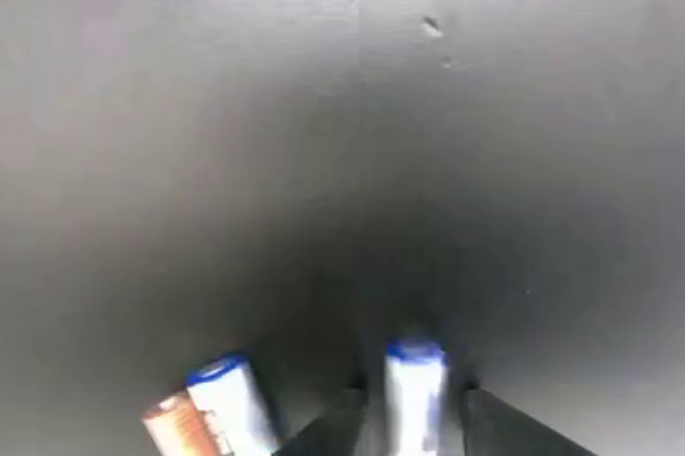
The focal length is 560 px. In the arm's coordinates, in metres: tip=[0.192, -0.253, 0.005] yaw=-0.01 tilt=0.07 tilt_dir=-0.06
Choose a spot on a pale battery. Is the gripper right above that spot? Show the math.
Pale battery: pixel (410, 448)
Going straight down, the gripper lands at: (414, 408)
Gap right in the picture ≈ -0.001 m
Gap up in the picture ≈ -0.006 m
Picture right, in the arm's axes = (cos(yaw), sin(yaw)) = (cos(-0.01), sin(-0.01)) = (1.000, -0.010)
Picture up, in the arm's axes = (-sin(yaw), cos(yaw)) = (0.010, 1.000)
Move = gap right × picture right + gap up × picture up = -0.001 × (1.000, -0.010) + (-0.006) × (0.010, 1.000) = (-0.001, -0.006) m
New position = tip + move = (0.192, -0.253) + (-0.001, -0.006) = (0.191, -0.259) m
Distance to move = √((-0.001)² + (-0.006)²) = 0.006 m
Lined up (within 0.02 m)? 0.006 < 0.02, so yes
